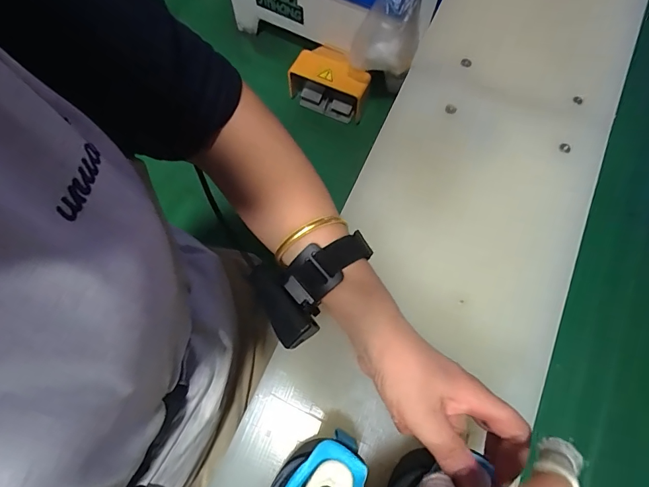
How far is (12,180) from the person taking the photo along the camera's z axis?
6.91 inches

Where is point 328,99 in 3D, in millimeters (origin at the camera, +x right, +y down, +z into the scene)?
(13, -488, 1374)

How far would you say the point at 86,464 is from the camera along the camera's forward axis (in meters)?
0.218

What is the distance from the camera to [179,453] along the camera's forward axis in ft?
1.242

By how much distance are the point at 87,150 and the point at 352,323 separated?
0.192m

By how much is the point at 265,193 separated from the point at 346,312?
0.104 meters

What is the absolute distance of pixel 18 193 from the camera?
177 mm

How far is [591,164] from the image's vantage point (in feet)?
1.454

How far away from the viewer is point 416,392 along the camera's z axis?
260 millimetres

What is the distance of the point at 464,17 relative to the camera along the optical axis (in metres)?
1.175

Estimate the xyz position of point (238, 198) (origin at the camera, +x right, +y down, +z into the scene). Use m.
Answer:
(-0.066, -0.034, 0.311)

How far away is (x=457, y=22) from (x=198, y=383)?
1.284 m

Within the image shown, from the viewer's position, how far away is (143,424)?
0.922ft

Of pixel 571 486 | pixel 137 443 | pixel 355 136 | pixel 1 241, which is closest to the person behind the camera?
pixel 1 241

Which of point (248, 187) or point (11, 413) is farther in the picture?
point (248, 187)

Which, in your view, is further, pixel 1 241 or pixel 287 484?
pixel 287 484

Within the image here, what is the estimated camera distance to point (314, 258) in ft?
0.962

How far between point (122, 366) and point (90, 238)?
0.251ft

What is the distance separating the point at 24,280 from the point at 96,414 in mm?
86

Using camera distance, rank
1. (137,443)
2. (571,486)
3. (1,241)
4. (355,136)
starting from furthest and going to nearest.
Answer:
1. (355,136)
2. (137,443)
3. (571,486)
4. (1,241)

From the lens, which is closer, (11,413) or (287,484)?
(11,413)

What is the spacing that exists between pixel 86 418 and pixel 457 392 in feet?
0.716

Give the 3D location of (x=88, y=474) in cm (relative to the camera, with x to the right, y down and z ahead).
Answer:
(-12.7, 12.5, 22.1)
